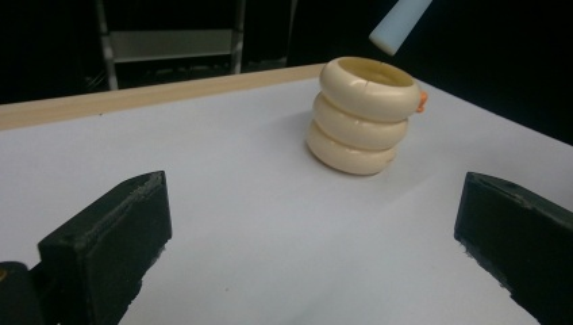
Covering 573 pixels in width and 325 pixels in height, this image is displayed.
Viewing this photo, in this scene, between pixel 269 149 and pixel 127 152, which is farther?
pixel 269 149

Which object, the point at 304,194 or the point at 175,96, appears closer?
the point at 304,194

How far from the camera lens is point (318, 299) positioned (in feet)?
0.66

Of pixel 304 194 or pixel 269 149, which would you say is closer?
pixel 304 194

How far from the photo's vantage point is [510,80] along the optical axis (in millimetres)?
622

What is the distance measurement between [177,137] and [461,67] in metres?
0.68

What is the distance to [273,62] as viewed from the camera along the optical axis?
7.132 ft

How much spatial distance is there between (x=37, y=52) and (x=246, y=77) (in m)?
1.10

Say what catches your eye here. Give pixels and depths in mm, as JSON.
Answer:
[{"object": "holder", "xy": [365, 115], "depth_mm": 271}]

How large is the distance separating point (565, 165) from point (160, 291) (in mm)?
557

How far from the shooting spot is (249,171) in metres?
0.29

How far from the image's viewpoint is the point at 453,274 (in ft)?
0.78

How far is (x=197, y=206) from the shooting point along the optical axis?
0.24 metres

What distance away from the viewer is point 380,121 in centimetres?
27.5

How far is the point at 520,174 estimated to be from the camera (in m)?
0.39

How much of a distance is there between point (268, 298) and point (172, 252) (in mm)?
75

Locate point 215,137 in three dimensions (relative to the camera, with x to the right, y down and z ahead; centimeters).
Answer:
(-7.9, -2.8, 32.8)

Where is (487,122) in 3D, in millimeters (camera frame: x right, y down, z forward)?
(353, -71, 513)
